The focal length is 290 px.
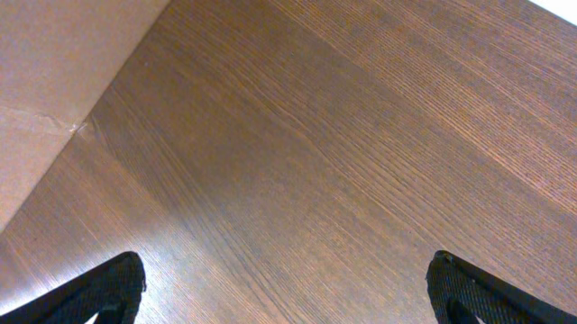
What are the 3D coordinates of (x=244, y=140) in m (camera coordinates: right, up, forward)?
(-0.054, 0.026, 0.350)

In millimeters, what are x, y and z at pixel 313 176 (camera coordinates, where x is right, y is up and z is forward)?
(26, -16, 327)

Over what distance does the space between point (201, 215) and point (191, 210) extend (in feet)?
0.050

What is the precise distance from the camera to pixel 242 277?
33.7cm

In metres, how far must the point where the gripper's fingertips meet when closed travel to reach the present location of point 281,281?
0.251

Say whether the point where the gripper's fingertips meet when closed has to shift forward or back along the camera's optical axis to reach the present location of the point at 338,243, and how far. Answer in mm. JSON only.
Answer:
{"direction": "forward", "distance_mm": 220}

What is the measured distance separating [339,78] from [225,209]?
201 millimetres

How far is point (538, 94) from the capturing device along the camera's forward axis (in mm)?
284

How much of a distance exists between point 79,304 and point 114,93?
0.406 m

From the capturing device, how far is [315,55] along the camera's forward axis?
1.110 ft

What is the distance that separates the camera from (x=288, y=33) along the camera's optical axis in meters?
0.348

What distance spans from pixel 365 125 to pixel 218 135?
174mm

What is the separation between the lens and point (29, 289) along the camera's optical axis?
0.407 m

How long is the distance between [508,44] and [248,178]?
309 millimetres

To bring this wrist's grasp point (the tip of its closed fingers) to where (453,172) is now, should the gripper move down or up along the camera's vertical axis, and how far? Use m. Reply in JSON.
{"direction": "up", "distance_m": 0.024}

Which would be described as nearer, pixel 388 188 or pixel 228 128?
pixel 388 188

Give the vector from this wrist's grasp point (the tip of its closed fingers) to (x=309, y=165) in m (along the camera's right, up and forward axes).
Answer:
(0.023, 0.031, 0.234)

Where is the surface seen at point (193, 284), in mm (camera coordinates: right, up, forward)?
(-116, -147, 350)

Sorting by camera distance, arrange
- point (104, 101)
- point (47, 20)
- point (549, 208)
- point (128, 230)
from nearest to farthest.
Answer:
1. point (549, 208)
2. point (47, 20)
3. point (128, 230)
4. point (104, 101)

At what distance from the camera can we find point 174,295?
35.5cm

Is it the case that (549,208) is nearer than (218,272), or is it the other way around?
(549,208)

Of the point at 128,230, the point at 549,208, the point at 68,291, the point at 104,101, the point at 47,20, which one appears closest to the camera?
the point at 68,291

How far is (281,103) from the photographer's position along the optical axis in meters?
0.343

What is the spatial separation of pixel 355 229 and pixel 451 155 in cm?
12.4

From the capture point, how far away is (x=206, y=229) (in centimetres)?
35.2

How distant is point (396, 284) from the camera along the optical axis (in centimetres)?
29.9

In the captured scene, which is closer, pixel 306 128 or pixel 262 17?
pixel 306 128
